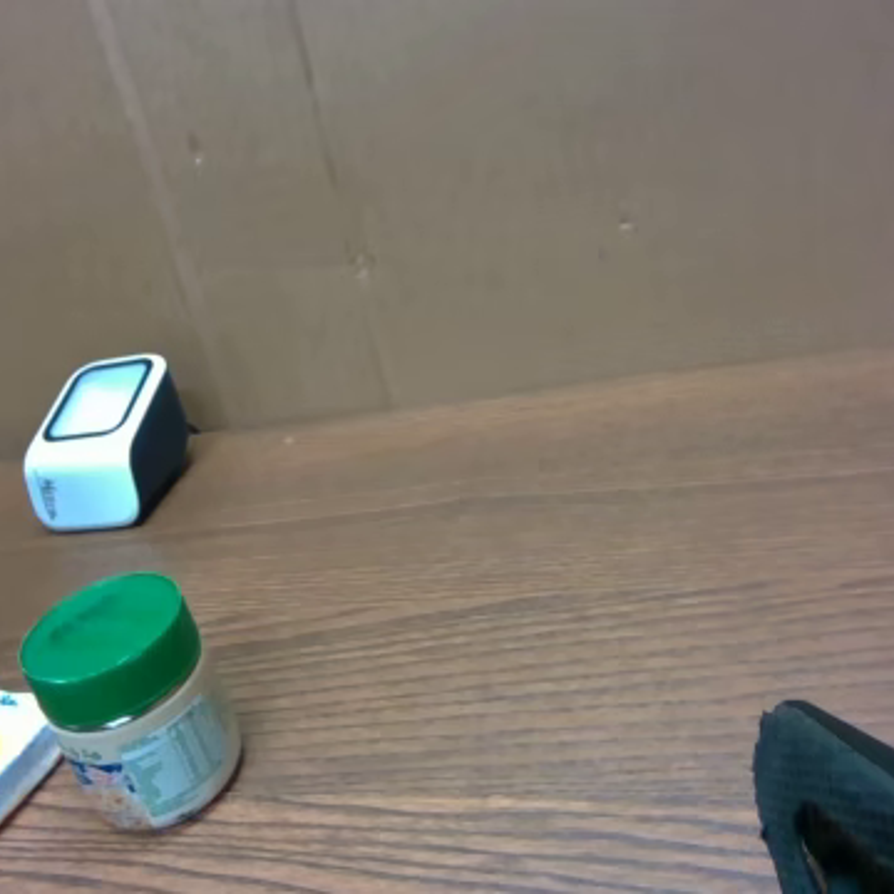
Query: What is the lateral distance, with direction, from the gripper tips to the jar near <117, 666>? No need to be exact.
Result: Left: 0.09 meters
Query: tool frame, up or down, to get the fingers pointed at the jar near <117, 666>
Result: Down
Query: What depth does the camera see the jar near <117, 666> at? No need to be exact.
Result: Roughly 0.29 meters
